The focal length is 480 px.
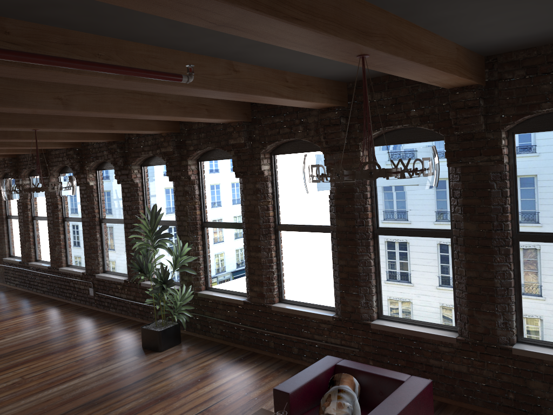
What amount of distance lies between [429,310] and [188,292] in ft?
11.8

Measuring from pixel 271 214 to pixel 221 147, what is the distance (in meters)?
1.19

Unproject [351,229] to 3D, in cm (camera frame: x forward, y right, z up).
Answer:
(546, 86, -50)

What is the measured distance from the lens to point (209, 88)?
374 centimetres

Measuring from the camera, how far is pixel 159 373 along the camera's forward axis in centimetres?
604

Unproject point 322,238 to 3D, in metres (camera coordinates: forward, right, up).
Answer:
(5.95, 0.57, -0.65)

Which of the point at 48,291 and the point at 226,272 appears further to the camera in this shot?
the point at 48,291

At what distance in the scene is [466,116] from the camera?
14.4 ft

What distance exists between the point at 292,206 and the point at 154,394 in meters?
2.76

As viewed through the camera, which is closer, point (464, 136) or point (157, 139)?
point (464, 136)

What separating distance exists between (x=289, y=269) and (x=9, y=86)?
12.6ft

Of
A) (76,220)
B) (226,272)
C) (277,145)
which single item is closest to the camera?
(277,145)

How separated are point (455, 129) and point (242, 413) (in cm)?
354

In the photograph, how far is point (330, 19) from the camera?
2.41 m

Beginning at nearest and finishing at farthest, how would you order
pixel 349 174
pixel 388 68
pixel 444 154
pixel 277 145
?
pixel 349 174, pixel 388 68, pixel 444 154, pixel 277 145

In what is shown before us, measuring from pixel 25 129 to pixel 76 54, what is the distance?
10.5ft

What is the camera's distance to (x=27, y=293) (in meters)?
11.0

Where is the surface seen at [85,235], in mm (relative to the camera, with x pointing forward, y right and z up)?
(9287, -3706, -980)

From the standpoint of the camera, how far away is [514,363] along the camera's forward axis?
175 inches

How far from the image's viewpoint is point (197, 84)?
12.0 feet

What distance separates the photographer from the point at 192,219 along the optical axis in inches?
287

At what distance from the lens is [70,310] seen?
363 inches

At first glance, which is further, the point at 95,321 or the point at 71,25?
the point at 95,321
